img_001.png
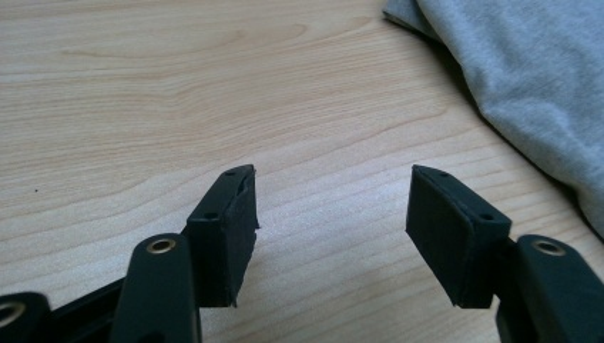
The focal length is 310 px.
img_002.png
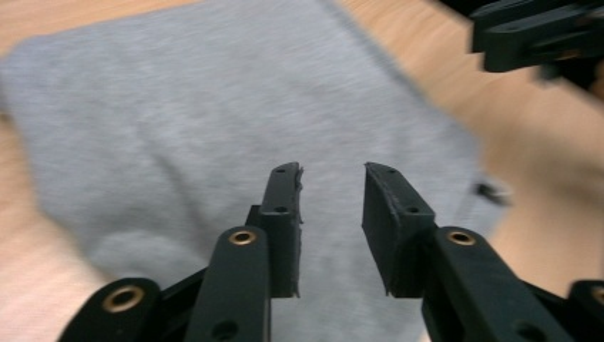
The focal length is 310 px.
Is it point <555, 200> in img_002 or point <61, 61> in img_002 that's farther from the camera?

Point <555, 200> in img_002.

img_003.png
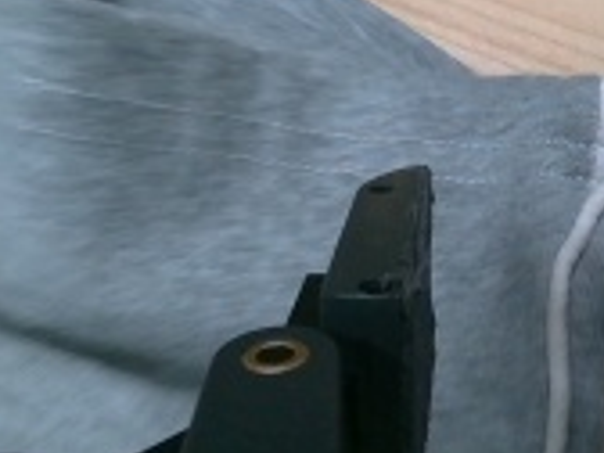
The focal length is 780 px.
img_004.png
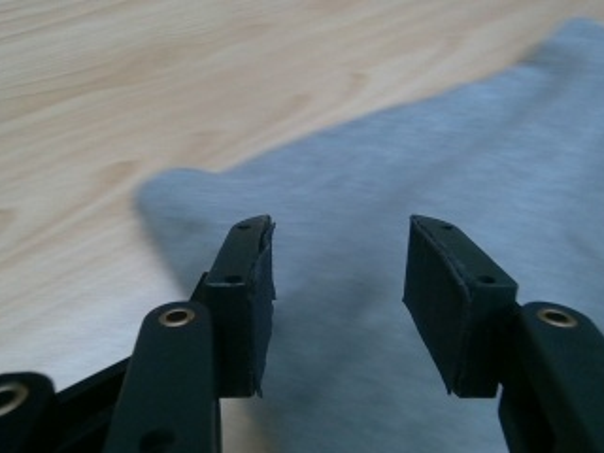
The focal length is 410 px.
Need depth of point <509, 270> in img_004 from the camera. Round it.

15 centimetres.

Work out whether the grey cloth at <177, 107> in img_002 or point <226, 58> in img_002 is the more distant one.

Point <226, 58> in img_002.

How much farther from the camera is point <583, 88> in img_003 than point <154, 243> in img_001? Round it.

6 centimetres.

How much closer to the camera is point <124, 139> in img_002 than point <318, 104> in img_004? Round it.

3 centimetres.

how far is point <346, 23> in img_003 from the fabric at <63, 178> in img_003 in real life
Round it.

6 centimetres.

